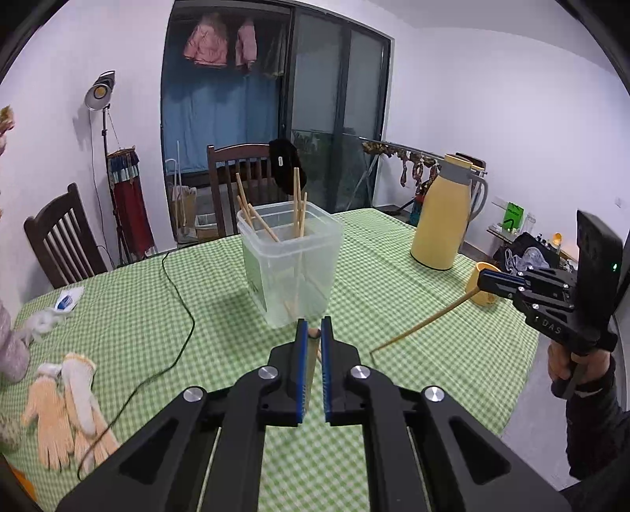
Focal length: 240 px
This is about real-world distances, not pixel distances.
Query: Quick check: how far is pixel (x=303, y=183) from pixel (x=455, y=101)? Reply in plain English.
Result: Roughly 218.8 cm.
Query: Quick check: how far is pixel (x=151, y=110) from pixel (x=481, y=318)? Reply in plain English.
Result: Roughly 205.7 cm in a straight line.
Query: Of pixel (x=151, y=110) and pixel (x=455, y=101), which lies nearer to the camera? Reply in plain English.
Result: Pixel (x=151, y=110) is closer to the camera.
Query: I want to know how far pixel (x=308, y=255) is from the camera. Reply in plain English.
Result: It's 35.7 cm away.
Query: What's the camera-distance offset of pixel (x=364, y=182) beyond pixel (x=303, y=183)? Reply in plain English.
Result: It's 152.1 cm farther away.
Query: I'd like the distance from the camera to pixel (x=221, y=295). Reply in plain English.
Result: I'd estimate 47.5 cm.
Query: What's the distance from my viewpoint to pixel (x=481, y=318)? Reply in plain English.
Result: Its depth is about 45.6 cm.
